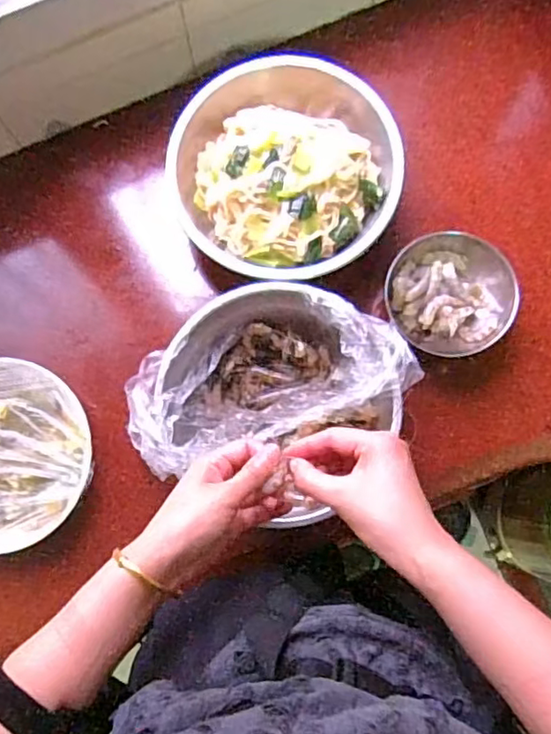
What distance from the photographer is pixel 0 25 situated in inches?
20.63

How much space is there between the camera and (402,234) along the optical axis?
2.010 feet

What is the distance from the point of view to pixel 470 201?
24.54 inches

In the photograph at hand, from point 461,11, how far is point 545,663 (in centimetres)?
62.9

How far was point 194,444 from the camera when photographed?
1.631 ft

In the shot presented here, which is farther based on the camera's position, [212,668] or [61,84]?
[61,84]

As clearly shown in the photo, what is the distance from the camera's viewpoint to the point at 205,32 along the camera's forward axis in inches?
24.29

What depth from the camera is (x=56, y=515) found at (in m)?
0.542

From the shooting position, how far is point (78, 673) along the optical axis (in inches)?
14.11

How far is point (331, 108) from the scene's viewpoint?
2.068 feet

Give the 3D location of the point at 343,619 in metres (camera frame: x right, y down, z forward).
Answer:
(0.046, 0.173, 0.404)

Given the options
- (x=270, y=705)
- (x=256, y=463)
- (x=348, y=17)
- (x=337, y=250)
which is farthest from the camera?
(x=348, y=17)

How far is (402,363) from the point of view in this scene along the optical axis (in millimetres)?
521

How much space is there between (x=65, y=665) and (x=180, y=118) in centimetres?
47.5

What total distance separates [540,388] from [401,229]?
20.3 centimetres

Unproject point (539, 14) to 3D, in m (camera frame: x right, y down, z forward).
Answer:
(0.266, -0.354, 0.657)

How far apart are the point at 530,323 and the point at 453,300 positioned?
91mm

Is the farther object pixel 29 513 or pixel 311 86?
pixel 311 86

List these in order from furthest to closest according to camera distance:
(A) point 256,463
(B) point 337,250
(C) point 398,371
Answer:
(B) point 337,250
(C) point 398,371
(A) point 256,463

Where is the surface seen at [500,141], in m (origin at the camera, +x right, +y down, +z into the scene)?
(0.224, -0.224, 0.637)

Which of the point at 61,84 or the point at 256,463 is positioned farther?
the point at 61,84

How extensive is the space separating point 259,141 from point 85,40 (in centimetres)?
18.2

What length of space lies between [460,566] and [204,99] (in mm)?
464
